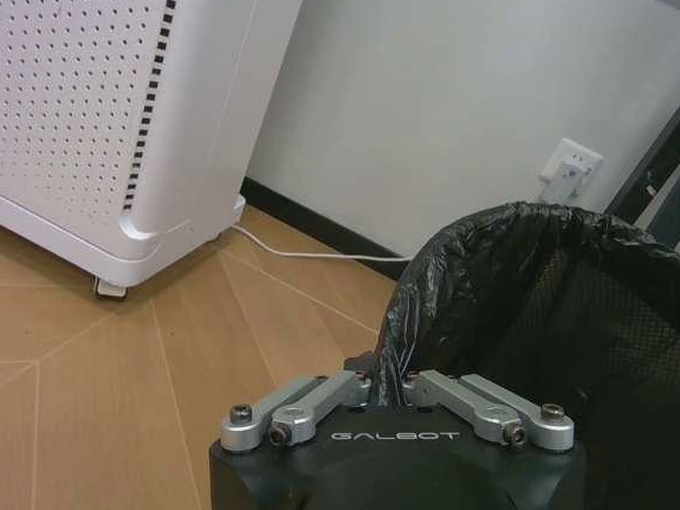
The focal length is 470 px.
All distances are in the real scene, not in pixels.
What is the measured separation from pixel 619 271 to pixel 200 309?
0.614 metres

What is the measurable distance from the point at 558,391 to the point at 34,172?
0.621 m

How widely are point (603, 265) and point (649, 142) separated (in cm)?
75.2

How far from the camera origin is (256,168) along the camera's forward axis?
107.1cm

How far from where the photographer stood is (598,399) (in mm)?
254

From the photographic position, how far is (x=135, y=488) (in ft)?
1.524

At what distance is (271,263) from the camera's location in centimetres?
92.9

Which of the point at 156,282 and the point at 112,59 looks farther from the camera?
the point at 156,282

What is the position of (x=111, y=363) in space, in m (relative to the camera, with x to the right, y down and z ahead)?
(-0.281, 0.134, 0.580)

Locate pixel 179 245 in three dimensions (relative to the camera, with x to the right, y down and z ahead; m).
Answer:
(-0.236, -0.014, 0.695)

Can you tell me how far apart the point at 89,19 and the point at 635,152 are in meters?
0.884

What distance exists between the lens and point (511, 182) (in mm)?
924

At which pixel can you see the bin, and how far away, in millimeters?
[568,324], 259 millimeters

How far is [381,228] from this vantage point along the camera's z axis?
3.393ft

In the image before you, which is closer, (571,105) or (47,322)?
(47,322)

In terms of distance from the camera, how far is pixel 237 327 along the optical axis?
28.74 inches

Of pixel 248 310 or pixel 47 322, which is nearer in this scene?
pixel 47 322

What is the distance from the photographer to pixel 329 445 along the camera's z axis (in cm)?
14.2
